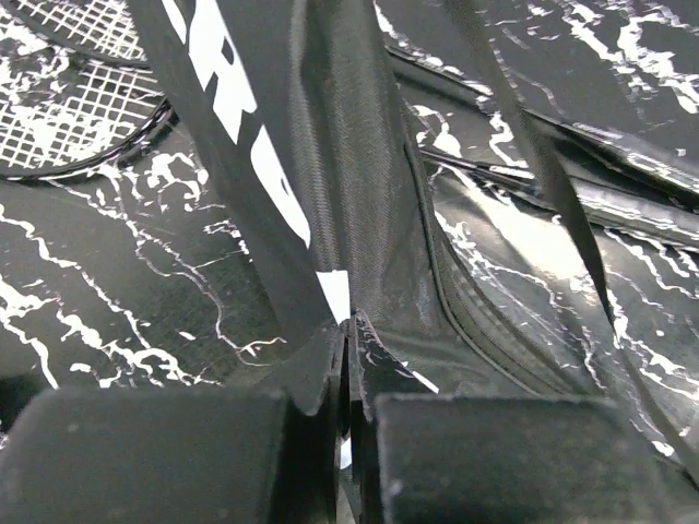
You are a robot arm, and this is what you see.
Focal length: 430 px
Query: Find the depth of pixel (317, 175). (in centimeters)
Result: 12.2 centimeters
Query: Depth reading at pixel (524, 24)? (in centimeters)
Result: 32.4 centimeters
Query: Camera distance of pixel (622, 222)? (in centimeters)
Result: 30.3 centimeters
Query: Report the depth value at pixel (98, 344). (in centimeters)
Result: 27.2 centimeters
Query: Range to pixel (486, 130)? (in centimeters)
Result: 30.9 centimeters
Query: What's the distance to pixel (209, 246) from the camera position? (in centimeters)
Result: 28.5 centimeters
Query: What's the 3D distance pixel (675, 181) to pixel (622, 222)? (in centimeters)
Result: 4.5 centimeters
